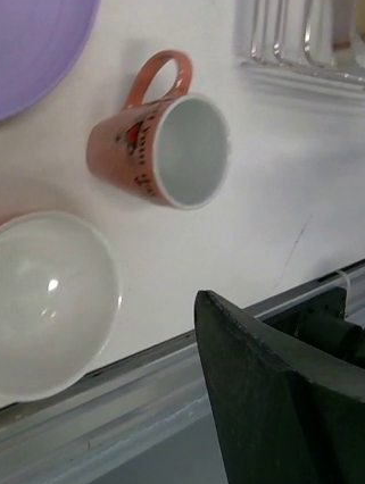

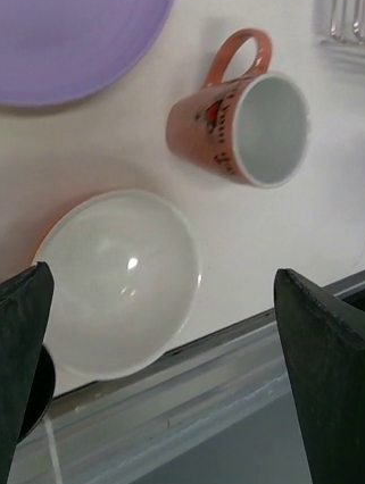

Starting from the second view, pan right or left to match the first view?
right
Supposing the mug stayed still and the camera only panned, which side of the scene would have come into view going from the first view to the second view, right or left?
left
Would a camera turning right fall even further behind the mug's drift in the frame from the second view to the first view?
yes
